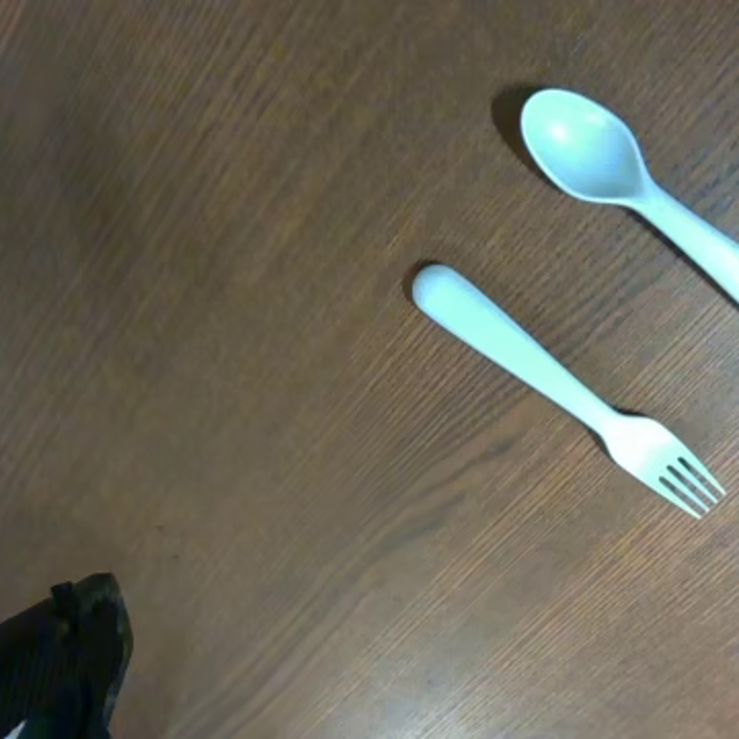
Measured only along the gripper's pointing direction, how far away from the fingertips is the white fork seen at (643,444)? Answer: Approximately 0.180 m.
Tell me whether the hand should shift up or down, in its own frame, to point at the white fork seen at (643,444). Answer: Shift down.
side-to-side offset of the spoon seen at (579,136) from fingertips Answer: About 0.050 m to the right.
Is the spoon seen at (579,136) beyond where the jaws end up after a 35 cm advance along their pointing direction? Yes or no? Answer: no
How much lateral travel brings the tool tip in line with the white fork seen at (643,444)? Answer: From here, 0.085 m to the right.
